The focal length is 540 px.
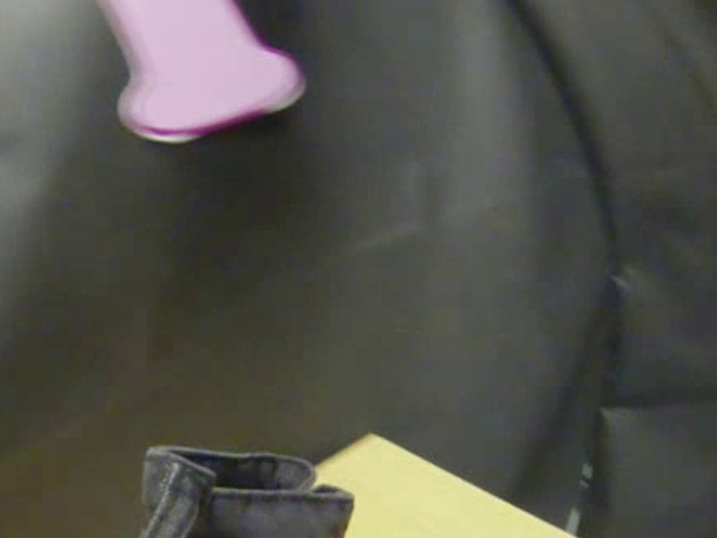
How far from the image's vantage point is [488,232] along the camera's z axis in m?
0.570

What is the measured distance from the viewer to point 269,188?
16.84 inches

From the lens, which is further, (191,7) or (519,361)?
(519,361)

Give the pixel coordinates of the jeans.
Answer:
[245, 519]

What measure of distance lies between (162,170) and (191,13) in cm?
15.8

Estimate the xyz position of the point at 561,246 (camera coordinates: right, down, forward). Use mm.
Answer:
(254, -40, 612)

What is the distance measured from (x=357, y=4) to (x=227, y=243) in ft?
1.082

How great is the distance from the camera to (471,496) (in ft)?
1.348

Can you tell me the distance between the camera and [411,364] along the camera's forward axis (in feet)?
1.792

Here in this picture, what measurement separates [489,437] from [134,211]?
47.4cm

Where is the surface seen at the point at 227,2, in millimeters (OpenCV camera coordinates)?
(-83, -263, 390)

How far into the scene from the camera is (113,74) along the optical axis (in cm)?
33.5

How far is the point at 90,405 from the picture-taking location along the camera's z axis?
1.114 feet

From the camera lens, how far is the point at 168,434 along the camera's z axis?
1.278 feet

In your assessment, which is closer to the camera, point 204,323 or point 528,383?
point 204,323

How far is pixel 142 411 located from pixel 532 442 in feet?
1.550

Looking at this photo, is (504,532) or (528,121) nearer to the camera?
(504,532)

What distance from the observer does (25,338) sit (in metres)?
0.302
